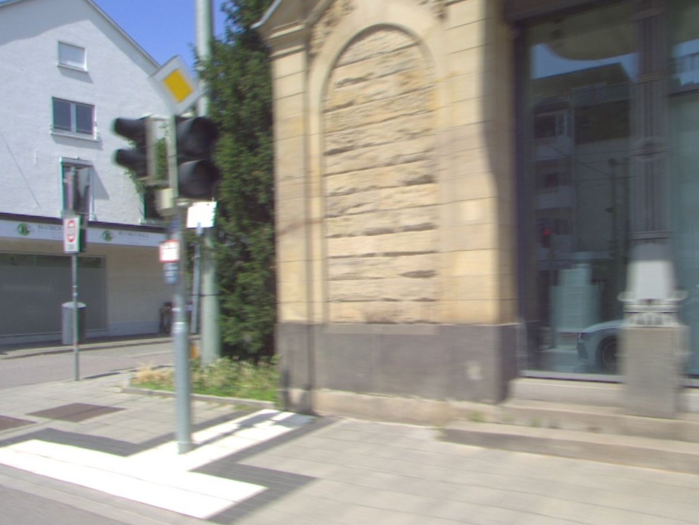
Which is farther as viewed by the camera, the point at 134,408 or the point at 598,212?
the point at 598,212

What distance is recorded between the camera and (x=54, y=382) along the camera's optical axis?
10884mm

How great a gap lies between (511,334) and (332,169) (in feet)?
9.13

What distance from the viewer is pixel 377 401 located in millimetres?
6281

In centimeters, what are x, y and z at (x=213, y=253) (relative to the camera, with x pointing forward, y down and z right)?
(942, -13, -206)

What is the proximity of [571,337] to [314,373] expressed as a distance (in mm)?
2938

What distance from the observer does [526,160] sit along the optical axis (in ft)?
19.5

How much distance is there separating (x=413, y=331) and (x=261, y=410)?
7.56 ft

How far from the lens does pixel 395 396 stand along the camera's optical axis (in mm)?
6158

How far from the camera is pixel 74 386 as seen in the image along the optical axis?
397 inches

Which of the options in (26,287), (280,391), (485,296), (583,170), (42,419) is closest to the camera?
(485,296)

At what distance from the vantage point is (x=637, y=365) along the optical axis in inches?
182

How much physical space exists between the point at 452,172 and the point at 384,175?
942 millimetres

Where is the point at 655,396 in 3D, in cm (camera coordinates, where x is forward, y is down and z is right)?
(452, 106, 253)

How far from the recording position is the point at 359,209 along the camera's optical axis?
21.7ft

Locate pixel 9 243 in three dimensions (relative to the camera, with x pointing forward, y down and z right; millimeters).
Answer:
(19439, -506, -10213)

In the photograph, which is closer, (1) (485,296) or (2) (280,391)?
(1) (485,296)

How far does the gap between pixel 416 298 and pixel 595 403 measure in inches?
80.9

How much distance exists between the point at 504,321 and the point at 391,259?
1.46 meters

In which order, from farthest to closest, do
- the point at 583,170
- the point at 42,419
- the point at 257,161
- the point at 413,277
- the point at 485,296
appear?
the point at 583,170 > the point at 257,161 > the point at 42,419 > the point at 413,277 > the point at 485,296

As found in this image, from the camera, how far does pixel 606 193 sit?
30.1 feet

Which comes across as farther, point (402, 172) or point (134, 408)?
point (134, 408)

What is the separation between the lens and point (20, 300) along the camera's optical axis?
1952 centimetres
